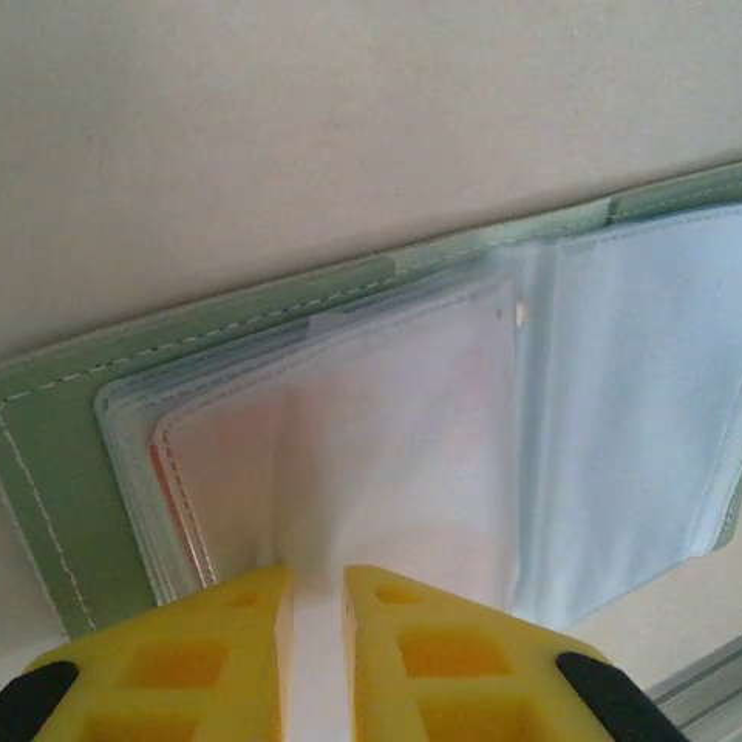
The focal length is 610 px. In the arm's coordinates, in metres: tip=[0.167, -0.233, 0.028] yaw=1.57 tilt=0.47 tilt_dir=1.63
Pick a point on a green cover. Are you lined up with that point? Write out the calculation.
Green cover: at (33, 402)
Where the gripper would land: (309, 585)
Offset right in the image ≈ -0.033 m
Offset up in the image ≈ 0.036 m
Image right, in the arm's axes = (cos(yaw), sin(yaw)) = (cos(1.57), sin(1.57)) = (0.001, 1.000)
Image up, in the arm's axes = (-sin(yaw), cos(yaw)) = (-1.000, 0.001)
Move = offset right × image right + offset up × image up = -0.033 × (0.001, 1.000) + 0.036 × (-1.000, 0.001) = (-0.036, -0.033) m
Goal = tip + move = (0.167, -0.233) + (-0.036, -0.033) = (0.131, -0.266) m
Distance to move = √((-0.036)² + (-0.033)²) = 0.049 m
Lined up (within 0.02 m)? 0.049 ≥ 0.02, so no
